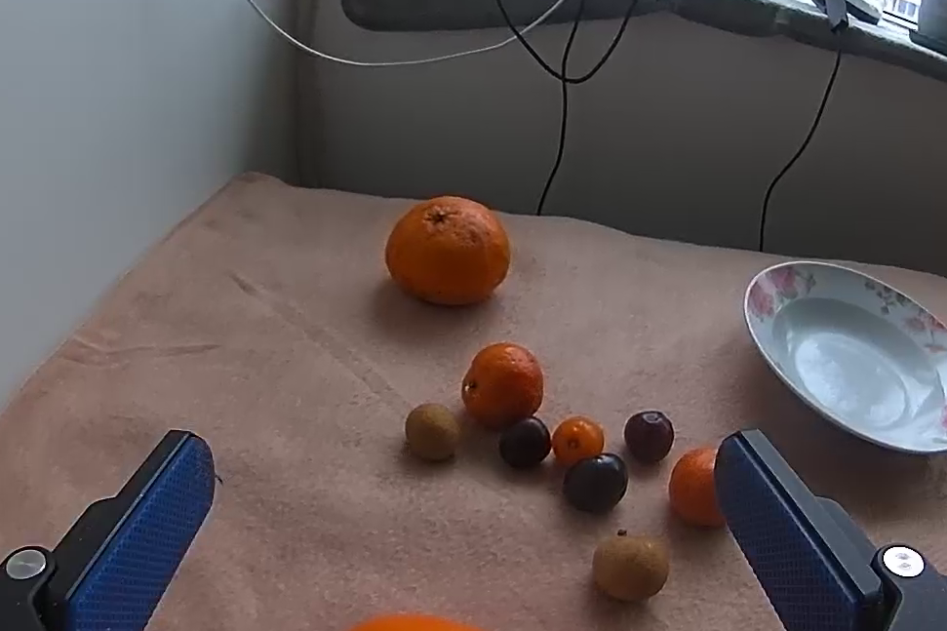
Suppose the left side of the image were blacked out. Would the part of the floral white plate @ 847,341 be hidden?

no

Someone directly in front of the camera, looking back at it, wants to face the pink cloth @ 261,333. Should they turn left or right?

right

